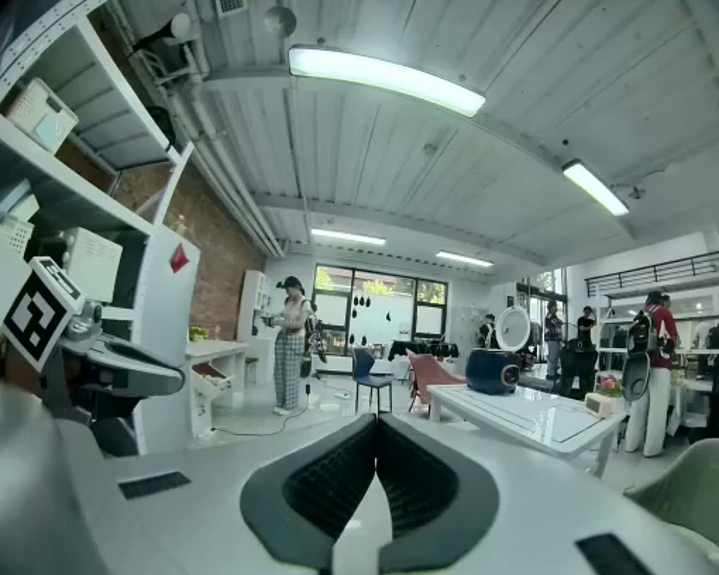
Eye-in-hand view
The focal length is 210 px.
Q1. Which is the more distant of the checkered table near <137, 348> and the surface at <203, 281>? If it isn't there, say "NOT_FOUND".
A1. NOT_FOUND

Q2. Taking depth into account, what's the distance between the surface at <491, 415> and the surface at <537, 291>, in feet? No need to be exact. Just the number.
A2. 21

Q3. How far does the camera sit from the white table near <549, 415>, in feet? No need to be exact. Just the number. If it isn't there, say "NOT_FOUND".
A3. 2

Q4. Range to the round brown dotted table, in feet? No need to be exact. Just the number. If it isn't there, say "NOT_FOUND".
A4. NOT_FOUND

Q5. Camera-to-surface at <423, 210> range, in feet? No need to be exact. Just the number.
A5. 10

